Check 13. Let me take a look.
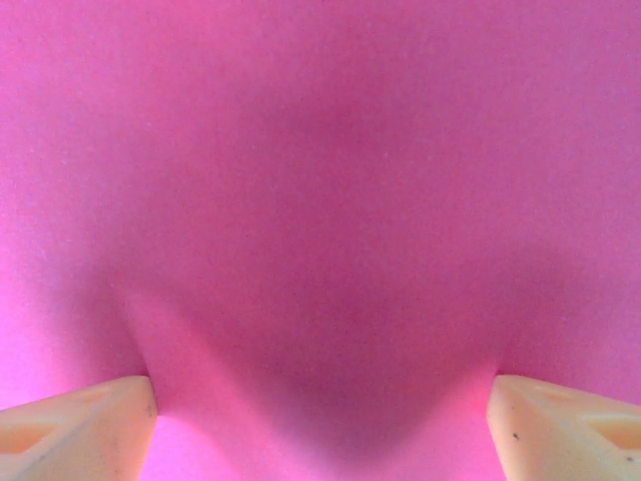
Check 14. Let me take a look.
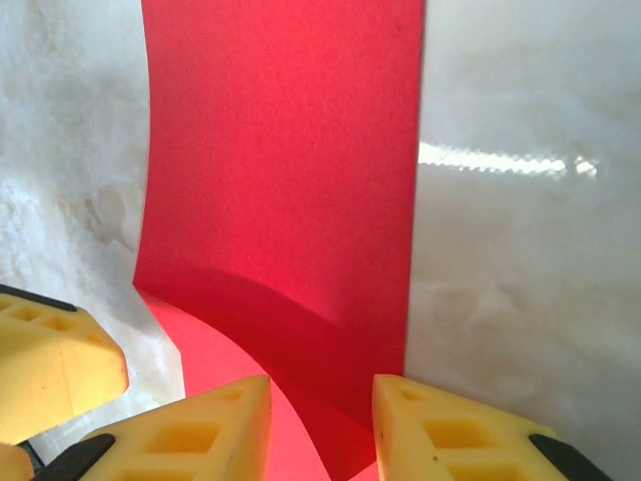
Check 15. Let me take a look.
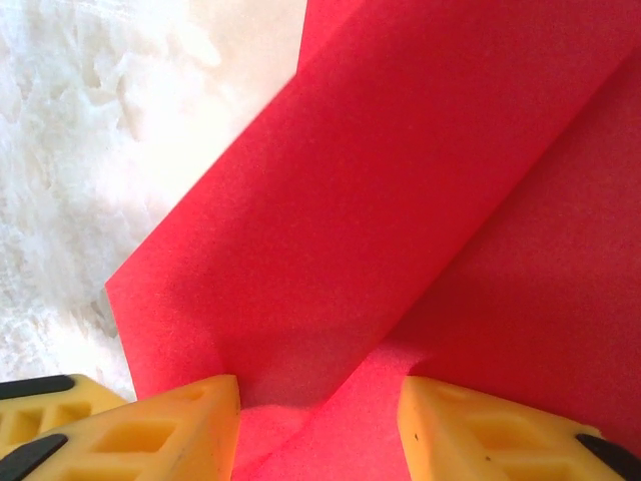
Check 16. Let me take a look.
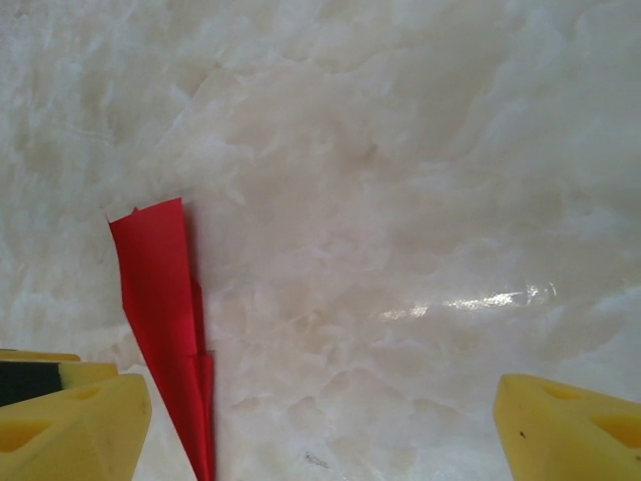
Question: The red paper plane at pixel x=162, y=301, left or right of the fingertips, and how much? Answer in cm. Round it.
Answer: I'd say 10 centimeters to the left.

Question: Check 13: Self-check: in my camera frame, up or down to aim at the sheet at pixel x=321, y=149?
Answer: Up, in the camera frame.

